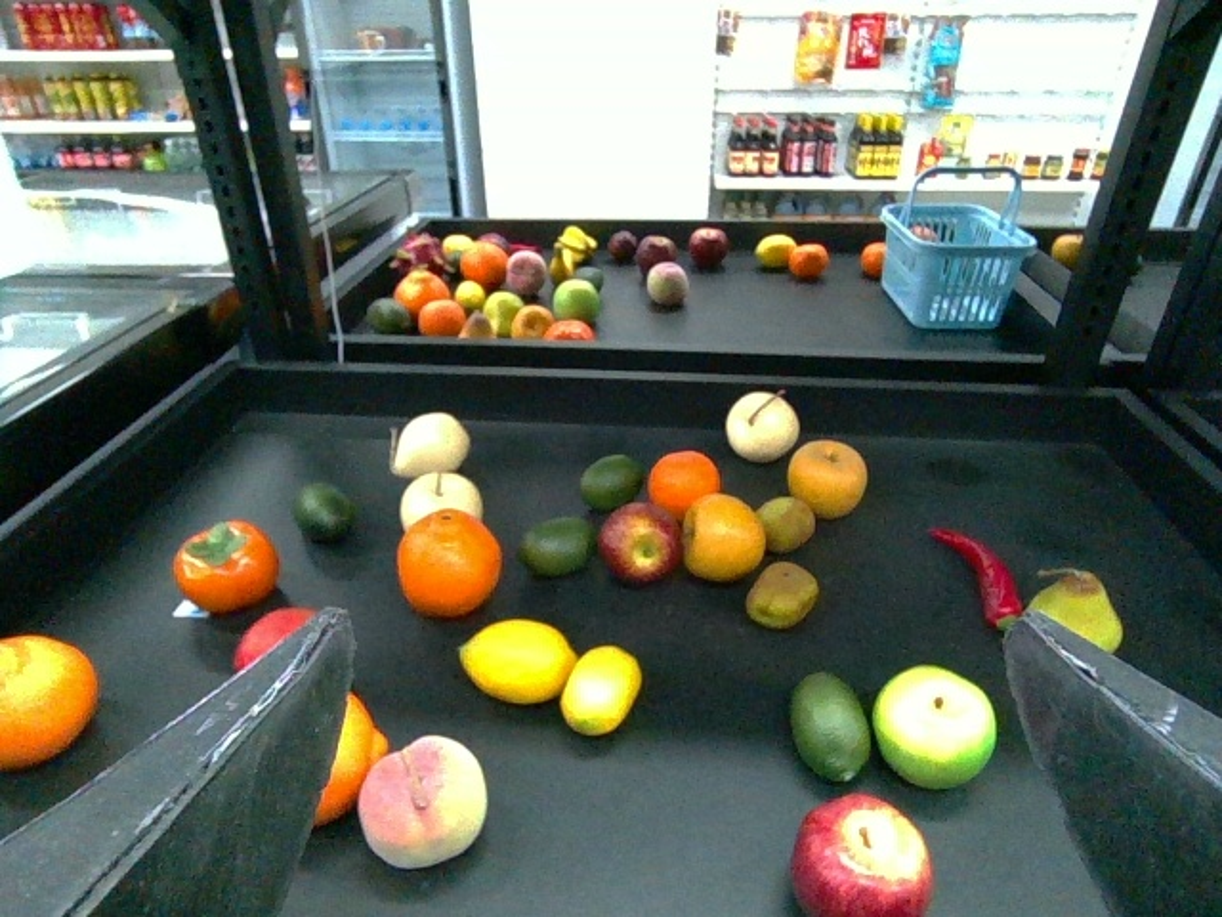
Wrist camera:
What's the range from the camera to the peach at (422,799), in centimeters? Around 49.3 cm.
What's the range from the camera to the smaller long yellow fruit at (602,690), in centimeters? Around 59.1 cm.
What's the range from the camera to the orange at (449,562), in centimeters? Around 68.8 cm.
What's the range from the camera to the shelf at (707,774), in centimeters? Around 57.5 cm.
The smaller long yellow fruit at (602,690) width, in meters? About 0.056 m.
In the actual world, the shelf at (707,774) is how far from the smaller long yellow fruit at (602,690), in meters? Around 0.101 m, point to point.
